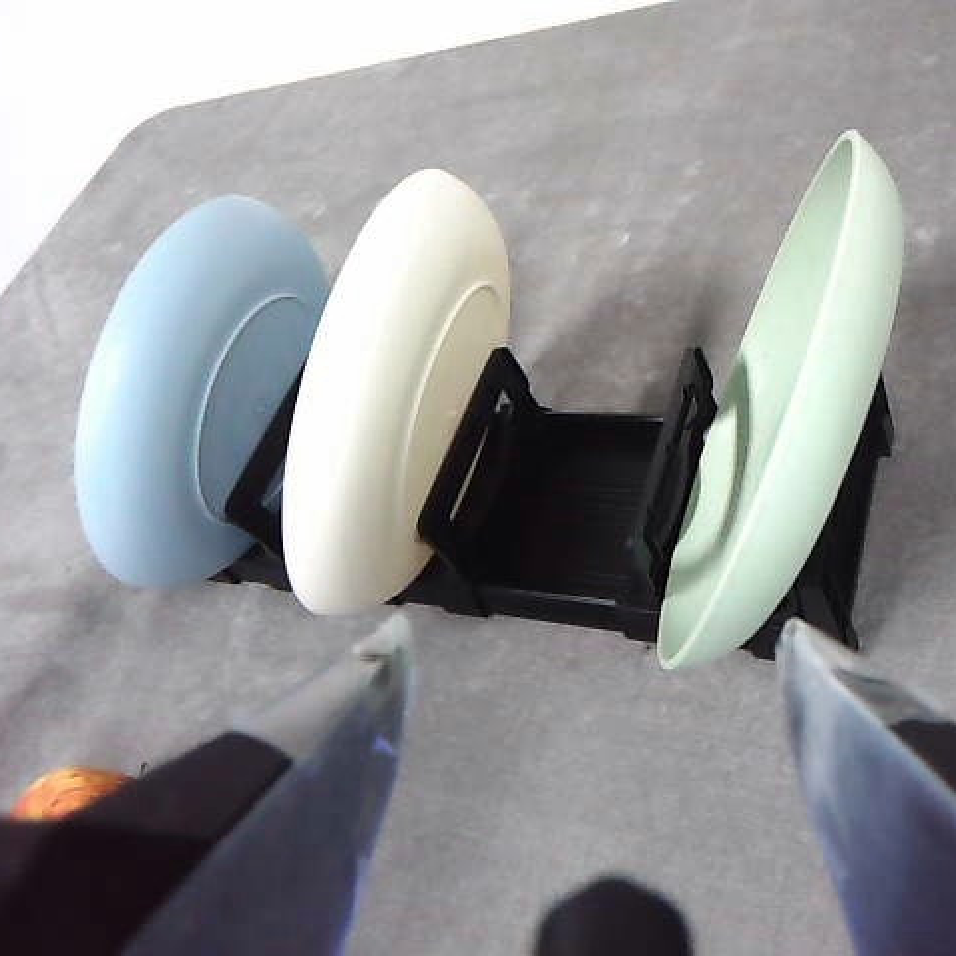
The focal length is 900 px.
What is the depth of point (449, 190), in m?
0.349
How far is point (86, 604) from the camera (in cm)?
55.3
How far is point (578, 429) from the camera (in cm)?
46.8
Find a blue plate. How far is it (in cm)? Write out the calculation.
Location: (200, 349)
Endpoints: (130, 583), (247, 200)
Size in pixels = √((247 - 130)² + (583 - 200)²) = 400 px
Actual size ≈ 19.3 cm
Depth = focal length · actual size / size in pixels = 900 · 19.3 / 400 = 43.4 cm
